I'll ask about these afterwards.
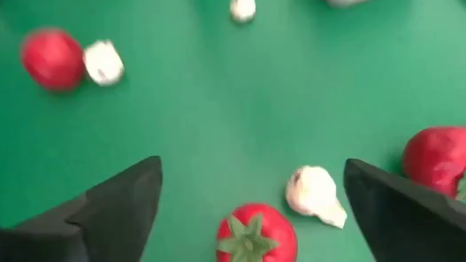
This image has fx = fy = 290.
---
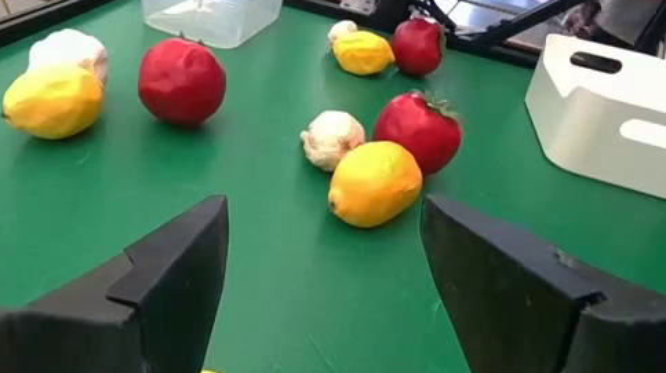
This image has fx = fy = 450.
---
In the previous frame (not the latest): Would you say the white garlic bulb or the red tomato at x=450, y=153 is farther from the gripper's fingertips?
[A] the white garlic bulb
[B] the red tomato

[A] the white garlic bulb

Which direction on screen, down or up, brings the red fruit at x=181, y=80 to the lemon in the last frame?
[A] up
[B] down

[B] down

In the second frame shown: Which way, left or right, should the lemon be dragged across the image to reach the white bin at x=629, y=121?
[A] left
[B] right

[B] right

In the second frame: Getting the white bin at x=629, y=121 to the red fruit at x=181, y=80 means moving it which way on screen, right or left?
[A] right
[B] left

[B] left

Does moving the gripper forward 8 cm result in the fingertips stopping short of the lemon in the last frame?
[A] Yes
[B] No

[A] Yes

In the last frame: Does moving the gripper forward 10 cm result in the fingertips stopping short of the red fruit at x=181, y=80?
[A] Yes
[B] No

[A] Yes

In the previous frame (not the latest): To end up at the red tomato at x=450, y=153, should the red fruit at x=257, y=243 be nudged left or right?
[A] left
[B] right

[B] right

